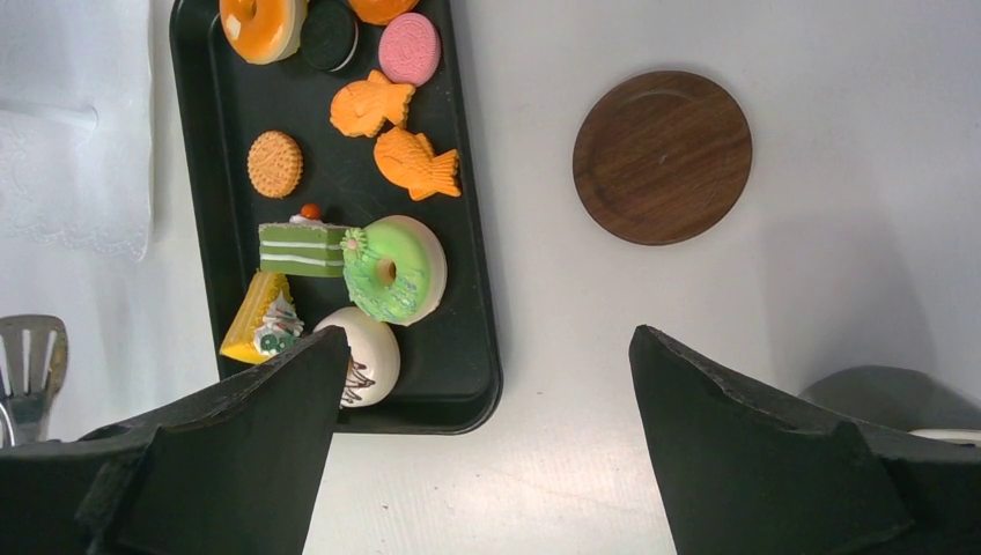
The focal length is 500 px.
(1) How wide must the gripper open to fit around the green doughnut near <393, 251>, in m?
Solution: About 0.067 m.
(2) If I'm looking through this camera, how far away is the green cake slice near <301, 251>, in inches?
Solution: About 13.2 in.
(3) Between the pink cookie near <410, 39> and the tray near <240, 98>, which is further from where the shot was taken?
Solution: The tray.
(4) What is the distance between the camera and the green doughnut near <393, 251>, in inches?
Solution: About 12.0 in.
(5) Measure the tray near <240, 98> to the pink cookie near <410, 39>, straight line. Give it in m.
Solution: About 0.166 m.
